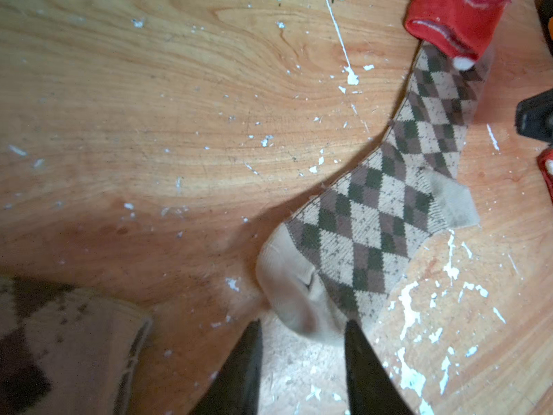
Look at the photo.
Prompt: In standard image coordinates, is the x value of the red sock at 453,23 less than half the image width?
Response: no

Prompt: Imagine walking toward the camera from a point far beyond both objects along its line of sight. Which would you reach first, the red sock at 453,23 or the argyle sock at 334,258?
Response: the red sock

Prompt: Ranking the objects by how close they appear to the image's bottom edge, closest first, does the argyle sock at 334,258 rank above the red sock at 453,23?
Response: yes

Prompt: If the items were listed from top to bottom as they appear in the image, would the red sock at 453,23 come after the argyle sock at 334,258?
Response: no

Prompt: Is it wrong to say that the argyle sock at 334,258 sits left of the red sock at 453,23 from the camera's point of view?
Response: no

